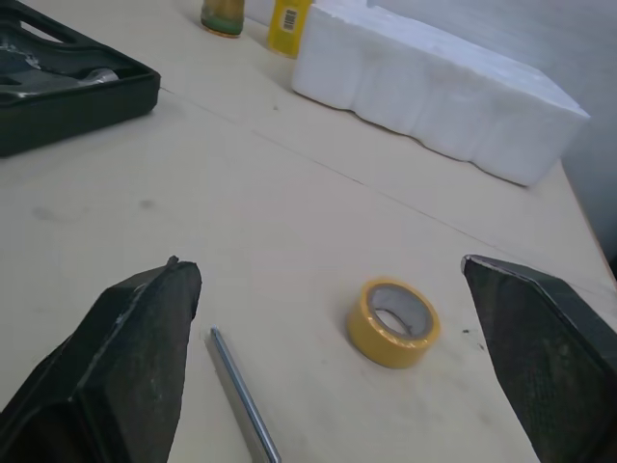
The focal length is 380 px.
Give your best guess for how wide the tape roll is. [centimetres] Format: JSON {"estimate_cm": 4.0}
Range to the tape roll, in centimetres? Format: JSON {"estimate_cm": 17.9}
